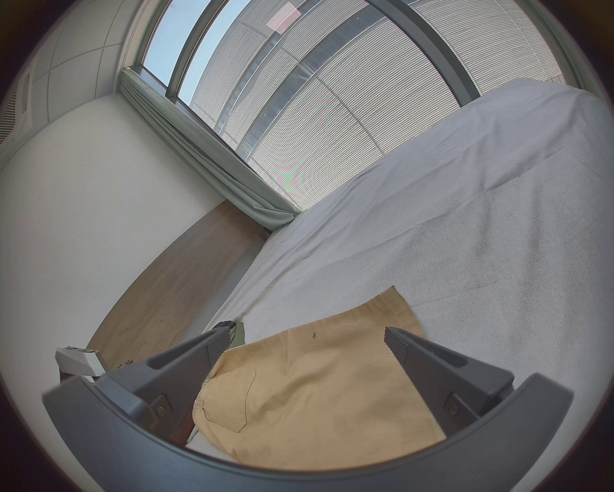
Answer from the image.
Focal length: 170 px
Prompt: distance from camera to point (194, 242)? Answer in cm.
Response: 95.3 cm

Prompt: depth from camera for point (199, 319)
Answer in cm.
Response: 78.9 cm

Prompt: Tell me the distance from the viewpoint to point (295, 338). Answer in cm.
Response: 24.3 cm

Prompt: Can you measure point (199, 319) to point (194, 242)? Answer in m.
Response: 0.486 m

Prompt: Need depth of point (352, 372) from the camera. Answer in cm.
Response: 15.3 cm

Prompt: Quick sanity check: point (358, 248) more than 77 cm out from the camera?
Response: no

